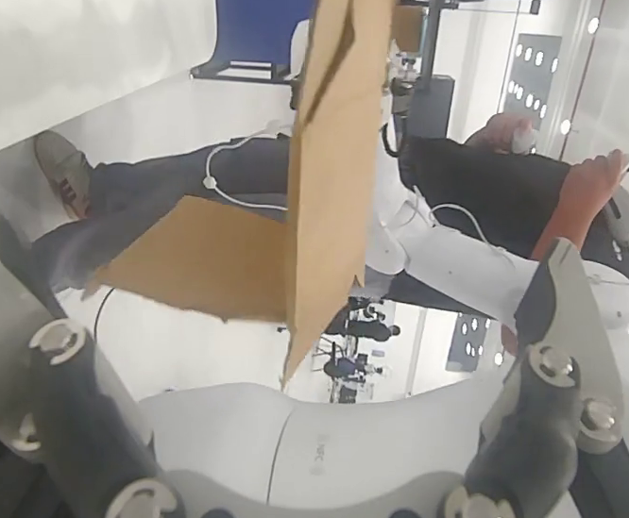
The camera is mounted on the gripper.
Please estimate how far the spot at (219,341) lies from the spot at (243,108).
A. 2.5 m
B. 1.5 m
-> B
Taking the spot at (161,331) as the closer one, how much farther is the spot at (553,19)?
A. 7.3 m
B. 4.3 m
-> B
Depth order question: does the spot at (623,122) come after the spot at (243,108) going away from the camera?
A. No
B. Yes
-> B
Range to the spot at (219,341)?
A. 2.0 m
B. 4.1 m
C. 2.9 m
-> C
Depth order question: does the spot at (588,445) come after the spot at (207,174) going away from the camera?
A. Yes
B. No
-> B
